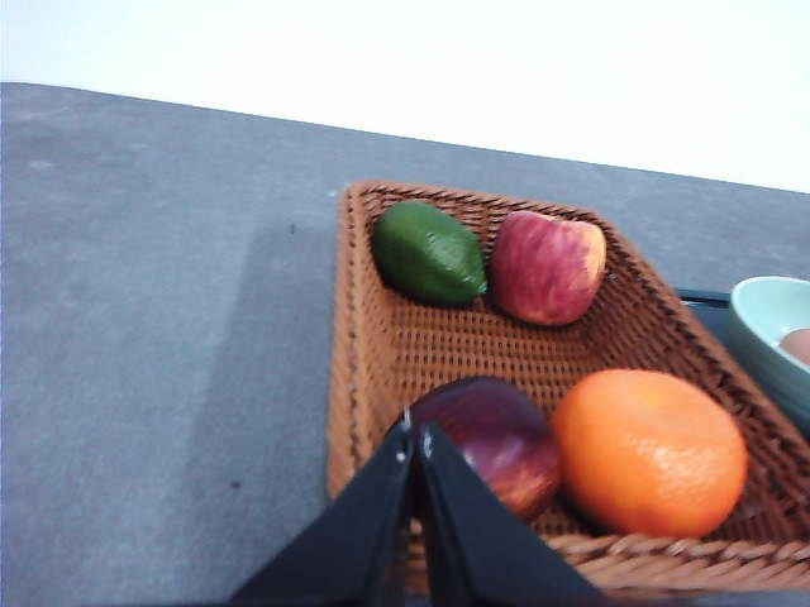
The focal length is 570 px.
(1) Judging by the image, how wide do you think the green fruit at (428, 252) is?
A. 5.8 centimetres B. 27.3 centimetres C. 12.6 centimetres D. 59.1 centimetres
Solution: A. 5.8 centimetres
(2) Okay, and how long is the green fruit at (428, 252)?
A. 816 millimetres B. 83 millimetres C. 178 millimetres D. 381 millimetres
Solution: B. 83 millimetres
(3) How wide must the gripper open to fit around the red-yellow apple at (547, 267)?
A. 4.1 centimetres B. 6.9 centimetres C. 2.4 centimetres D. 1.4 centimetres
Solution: B. 6.9 centimetres
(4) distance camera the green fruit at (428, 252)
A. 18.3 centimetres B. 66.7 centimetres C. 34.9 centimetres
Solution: C. 34.9 centimetres
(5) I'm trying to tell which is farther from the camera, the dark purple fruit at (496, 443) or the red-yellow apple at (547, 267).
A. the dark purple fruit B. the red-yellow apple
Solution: B. the red-yellow apple
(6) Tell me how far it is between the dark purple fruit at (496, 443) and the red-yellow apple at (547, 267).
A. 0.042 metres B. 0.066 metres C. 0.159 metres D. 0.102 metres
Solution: C. 0.159 metres
